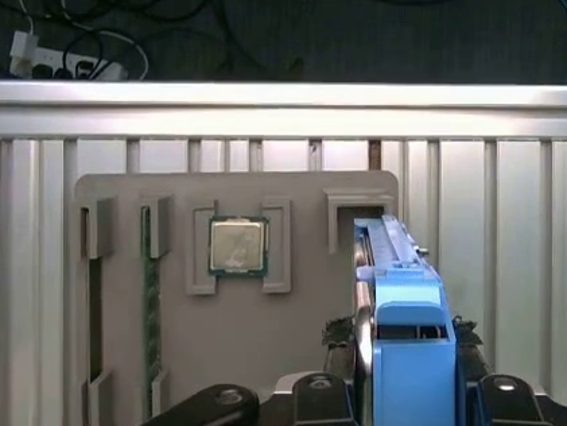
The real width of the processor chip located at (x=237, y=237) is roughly 1.3 in.
